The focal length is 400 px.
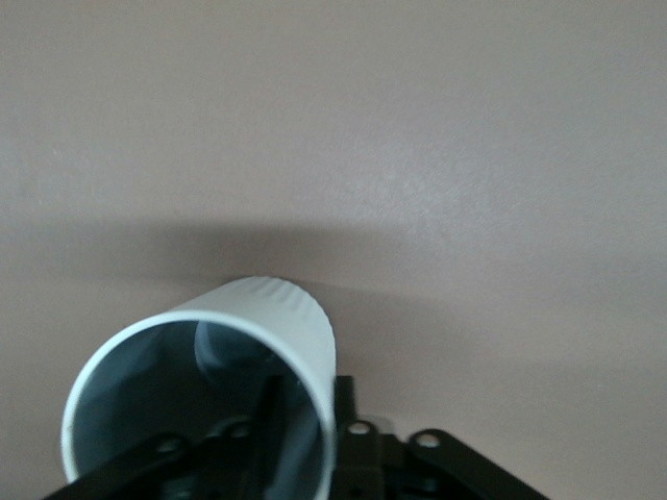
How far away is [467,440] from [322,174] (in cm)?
15.4

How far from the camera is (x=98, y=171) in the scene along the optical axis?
0.645 feet

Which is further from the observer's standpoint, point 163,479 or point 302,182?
point 302,182

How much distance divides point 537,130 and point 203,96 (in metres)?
0.161

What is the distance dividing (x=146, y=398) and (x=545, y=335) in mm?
186

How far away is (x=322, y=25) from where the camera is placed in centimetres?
19.0

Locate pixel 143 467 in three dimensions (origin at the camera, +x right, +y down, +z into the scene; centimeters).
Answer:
(-4.8, 5.4, 10.0)

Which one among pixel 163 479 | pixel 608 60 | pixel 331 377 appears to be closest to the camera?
pixel 163 479

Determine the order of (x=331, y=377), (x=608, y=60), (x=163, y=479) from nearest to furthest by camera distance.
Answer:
1. (x=163, y=479)
2. (x=331, y=377)
3. (x=608, y=60)

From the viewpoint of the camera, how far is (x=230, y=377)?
0.657 ft

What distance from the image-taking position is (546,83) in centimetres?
19.1

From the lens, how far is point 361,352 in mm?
203

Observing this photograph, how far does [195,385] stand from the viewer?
0.190 meters

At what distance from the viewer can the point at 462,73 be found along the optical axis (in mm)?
191

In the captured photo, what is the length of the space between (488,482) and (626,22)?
0.699 ft

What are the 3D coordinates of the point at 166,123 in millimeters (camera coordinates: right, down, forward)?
(-82, -62, 194)

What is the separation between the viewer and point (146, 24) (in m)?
0.190

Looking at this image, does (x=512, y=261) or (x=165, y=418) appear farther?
(x=512, y=261)

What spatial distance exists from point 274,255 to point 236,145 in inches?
2.23

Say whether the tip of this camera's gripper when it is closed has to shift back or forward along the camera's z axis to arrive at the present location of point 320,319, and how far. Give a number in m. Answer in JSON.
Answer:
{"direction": "forward", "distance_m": 0.024}

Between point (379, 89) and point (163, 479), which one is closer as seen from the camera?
point (163, 479)

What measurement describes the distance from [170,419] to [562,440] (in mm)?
191

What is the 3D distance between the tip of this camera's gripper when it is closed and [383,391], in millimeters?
54

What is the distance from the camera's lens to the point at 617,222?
196 millimetres

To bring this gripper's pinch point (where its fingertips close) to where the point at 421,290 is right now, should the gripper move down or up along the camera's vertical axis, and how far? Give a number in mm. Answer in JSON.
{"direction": "up", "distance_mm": 41}

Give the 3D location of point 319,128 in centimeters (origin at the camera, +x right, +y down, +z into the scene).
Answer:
(-0.8, -5.9, 19.4)

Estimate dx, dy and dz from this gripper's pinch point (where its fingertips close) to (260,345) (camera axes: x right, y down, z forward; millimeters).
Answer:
(-27, -13, 36)
